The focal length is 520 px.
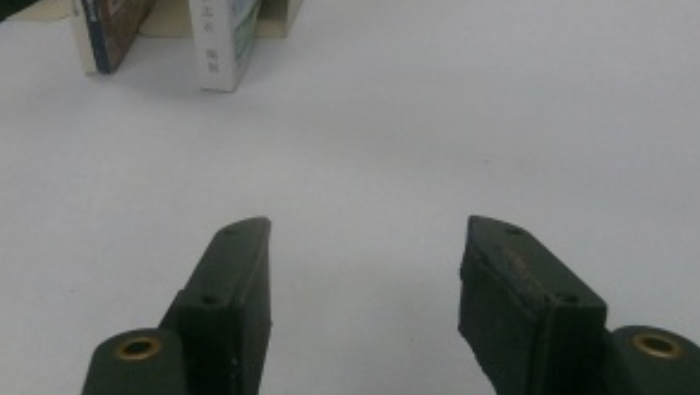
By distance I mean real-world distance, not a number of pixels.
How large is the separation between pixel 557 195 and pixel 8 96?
0.245m

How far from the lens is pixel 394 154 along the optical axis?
20.5 centimetres

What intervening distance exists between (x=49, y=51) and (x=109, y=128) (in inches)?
3.66

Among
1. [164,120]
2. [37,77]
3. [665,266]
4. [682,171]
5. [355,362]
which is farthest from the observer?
[37,77]

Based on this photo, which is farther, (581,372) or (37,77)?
(37,77)

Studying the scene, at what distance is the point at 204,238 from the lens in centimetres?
17.2

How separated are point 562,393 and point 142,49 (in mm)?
265

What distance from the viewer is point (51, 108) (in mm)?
232

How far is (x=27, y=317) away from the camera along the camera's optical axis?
0.486 feet

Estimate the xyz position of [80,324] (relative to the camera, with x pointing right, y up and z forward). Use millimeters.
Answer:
(-79, -37, 146)

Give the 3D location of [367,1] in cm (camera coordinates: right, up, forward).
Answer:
(1.0, 11.4, 31.0)

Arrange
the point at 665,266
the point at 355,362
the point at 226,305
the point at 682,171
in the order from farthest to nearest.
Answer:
the point at 682,171 → the point at 665,266 → the point at 355,362 → the point at 226,305

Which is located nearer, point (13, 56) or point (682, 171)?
point (682, 171)

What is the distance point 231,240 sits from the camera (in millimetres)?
91

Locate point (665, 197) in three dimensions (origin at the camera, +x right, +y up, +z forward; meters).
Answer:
(0.109, 0.000, 0.187)

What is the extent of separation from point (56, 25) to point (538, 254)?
1.020 feet

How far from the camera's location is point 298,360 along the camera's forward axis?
0.456ft

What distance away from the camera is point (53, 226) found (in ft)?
0.577

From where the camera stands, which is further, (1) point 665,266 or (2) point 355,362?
(1) point 665,266

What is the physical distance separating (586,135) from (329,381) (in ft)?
0.478

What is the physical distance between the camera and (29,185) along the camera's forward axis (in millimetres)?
193

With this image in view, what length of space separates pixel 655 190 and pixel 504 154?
53mm

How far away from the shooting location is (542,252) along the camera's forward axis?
87 mm
